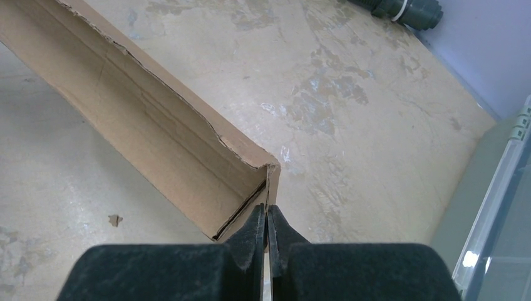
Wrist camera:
**Question:** how much do we shift the wrist sideways to center the fingers on the brown cardboard at x=213, y=172
Use millimetres.
**Answer:** About 31 mm left.

**Question:** Tell me how much farther the gripper must advance to line up with the brown cardboard at x=213, y=172. Use millimetres.
**Answer:** 18 mm forward.

